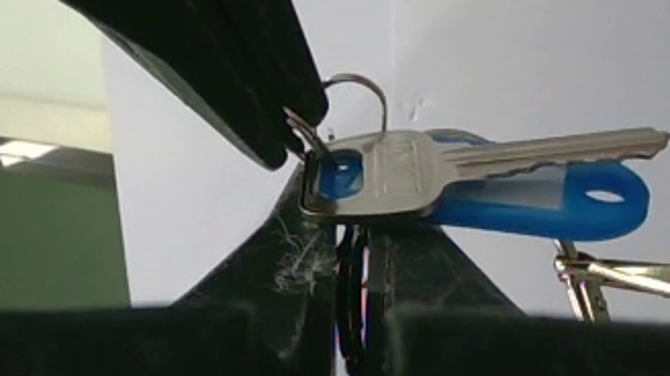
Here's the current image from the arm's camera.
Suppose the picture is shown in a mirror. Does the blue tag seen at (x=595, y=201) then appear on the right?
no
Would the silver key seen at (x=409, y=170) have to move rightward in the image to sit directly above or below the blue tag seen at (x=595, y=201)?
yes
